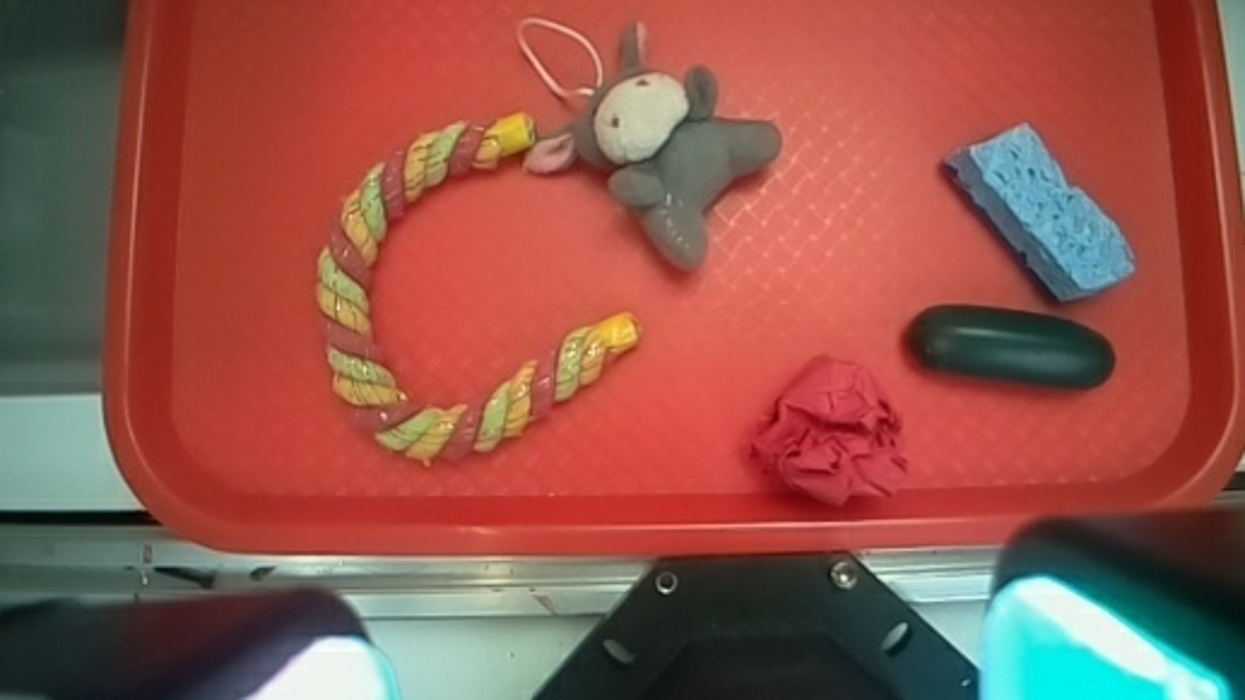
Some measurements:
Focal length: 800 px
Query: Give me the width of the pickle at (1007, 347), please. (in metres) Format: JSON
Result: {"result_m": 0.027}
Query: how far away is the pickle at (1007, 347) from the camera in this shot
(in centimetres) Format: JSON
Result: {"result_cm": 28.0}
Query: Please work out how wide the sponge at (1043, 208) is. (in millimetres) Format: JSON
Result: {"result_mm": 32}
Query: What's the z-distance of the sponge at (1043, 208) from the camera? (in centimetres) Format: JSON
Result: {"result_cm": 28.7}
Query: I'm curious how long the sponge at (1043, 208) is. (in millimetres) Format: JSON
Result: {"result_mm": 70}
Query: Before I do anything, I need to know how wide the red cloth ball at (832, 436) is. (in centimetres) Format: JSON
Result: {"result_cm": 4.7}
